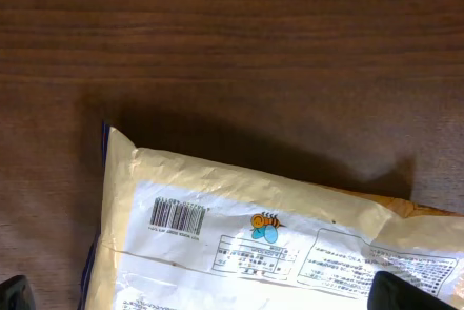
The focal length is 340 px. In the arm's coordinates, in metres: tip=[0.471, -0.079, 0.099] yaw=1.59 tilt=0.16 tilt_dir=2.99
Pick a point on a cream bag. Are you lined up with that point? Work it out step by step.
Cream bag: at (308, 208)
Where the gripper would land: (198, 198)
Error right in the image ≈ 0.055 m
Error up in the image ≈ -0.006 m
Image right, in the arm's axes = (cos(yaw), sin(yaw)) = (cos(1.59), sin(1.59)) = (-0.019, 1.000)
Image up, in the arm's axes = (-sin(yaw), cos(yaw)) = (-1.000, -0.019)
Move = error right × image right + error up × image up = 0.055 × (-0.019, 1.000) + (-0.006) × (-1.000, -0.019) = (0.005, 0.055) m
Target = tip + move = (0.471, -0.079) + (0.005, 0.055) = (0.476, -0.024) m
Distance to move = √(0.005² + 0.055²) = 0.055 m
Lined up (within 0.02 m)? 0.055 ≥ 0.02, so no
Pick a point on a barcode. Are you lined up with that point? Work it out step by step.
Barcode: at (181, 215)
Where the gripper would land: (198, 198)
Error right in the image ≈ -0.008 m
Error up in the image ≈ -0.009 m
Image right, in the arm's axes = (cos(yaw), sin(yaw)) = (cos(1.59), sin(1.59)) = (-0.019, 1.000)
Image up, in the arm's axes = (-sin(yaw), cos(yaw)) = (-1.000, -0.019)
Move = error right × image right + error up × image up = -0.008 × (-0.019, 1.000) + (-0.009) × (-1.000, -0.019) = (0.009, -0.008) m
Target = tip + move = (0.471, -0.079) + (0.009, -0.008) = (0.480, -0.087) m
Distance to move = √(0.009² + (-0.008)²) = 0.012 m
Lined up (within 0.02 m)? 0.012 < 0.02, so yes
